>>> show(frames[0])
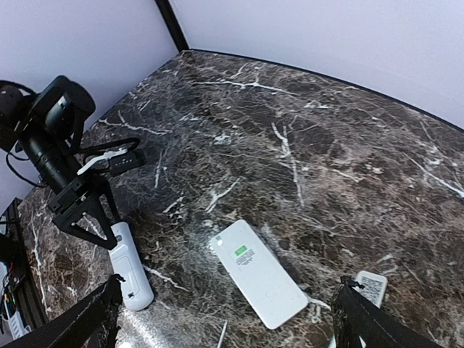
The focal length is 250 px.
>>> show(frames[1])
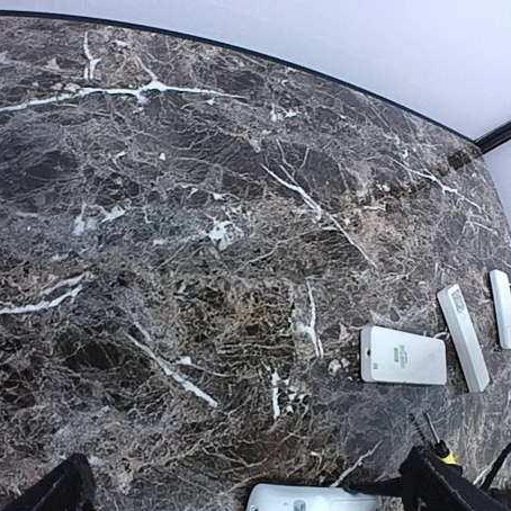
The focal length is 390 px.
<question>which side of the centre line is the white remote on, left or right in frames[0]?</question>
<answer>left</answer>
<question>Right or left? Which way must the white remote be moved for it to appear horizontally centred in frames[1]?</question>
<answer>left</answer>
